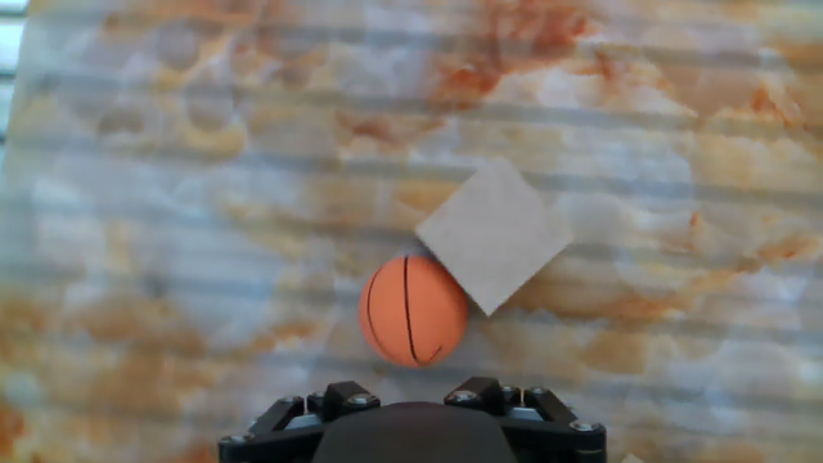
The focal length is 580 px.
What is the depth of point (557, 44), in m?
0.36
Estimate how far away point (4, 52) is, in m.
0.39
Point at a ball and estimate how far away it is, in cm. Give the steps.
Location: (413, 297)
Edge pixels: (374, 273), (450, 350)
Size in the image = √((450 − 374)² + (350 − 273)²) = 108 px
Actual size ≈ 5.8 cm
Distance = focal length × actual size / size in the image = 580 × 5.8 / 108 = 31.1 cm
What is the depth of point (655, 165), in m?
0.35
